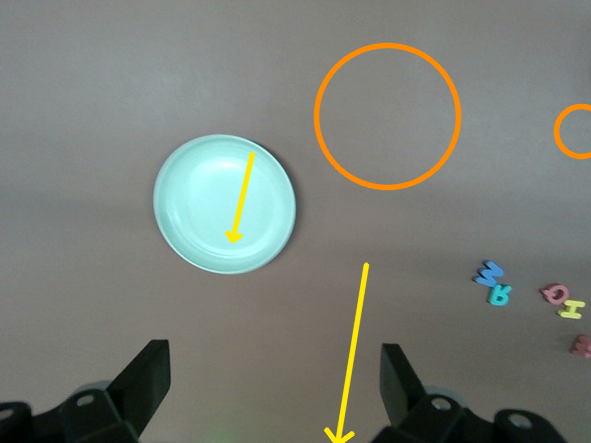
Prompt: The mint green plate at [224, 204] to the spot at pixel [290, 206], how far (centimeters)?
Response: About 10 cm

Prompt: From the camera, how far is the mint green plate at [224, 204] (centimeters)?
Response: About 53 cm

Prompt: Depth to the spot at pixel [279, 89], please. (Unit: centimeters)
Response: About 49 cm

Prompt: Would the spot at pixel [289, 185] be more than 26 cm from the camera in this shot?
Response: Yes

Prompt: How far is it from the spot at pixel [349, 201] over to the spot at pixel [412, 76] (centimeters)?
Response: About 19 cm

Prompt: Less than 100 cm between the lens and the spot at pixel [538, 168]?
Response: Yes

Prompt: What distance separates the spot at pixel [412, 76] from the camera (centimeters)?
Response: About 49 cm

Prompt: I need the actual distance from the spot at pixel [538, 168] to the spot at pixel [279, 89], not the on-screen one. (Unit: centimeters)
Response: About 39 cm

